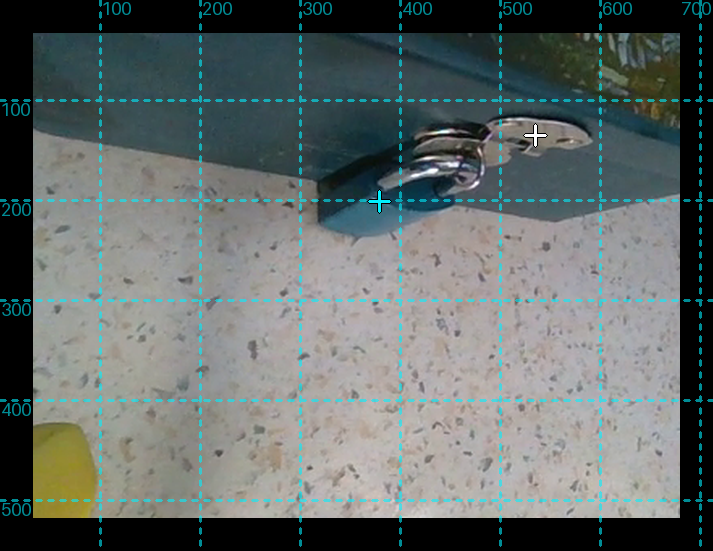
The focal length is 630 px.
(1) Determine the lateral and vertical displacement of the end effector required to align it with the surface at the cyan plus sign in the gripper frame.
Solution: Shift it 0.005 meters to the left and 0.015 meters up.
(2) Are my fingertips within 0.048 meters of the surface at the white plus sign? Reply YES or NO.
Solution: NO
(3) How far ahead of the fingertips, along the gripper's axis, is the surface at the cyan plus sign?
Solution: Still 0.059 meters.
